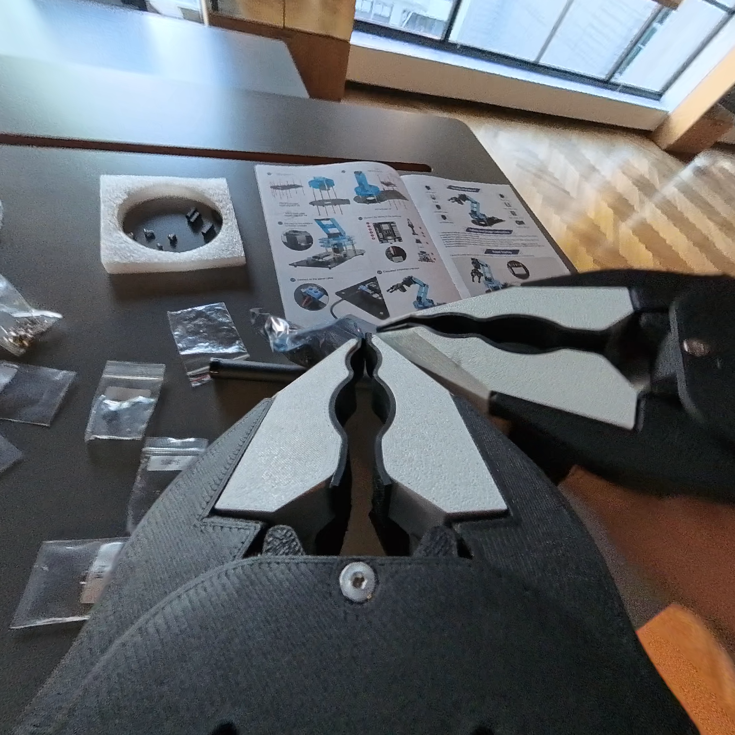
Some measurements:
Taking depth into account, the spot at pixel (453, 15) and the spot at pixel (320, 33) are 1.543 meters apart.
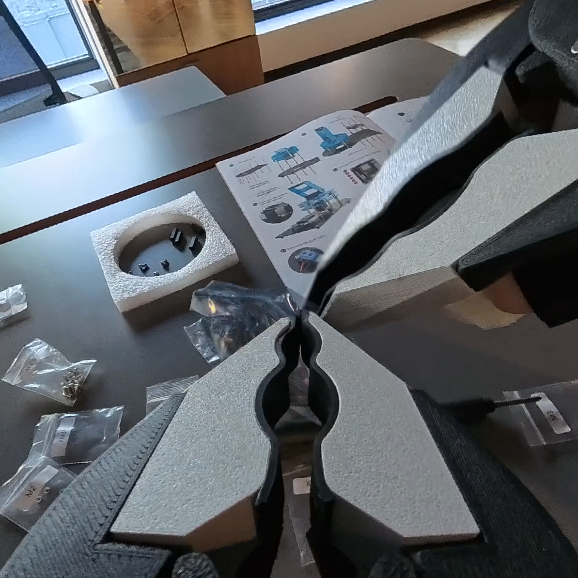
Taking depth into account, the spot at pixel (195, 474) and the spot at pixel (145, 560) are 0.017 meters apart.
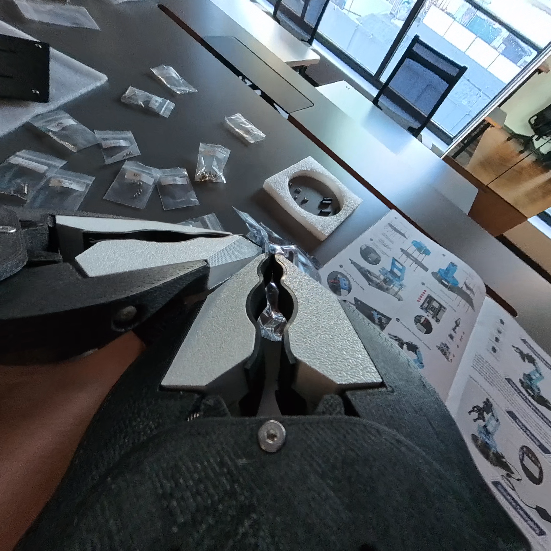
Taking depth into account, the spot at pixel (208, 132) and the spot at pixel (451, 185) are 1.680 meters apart.
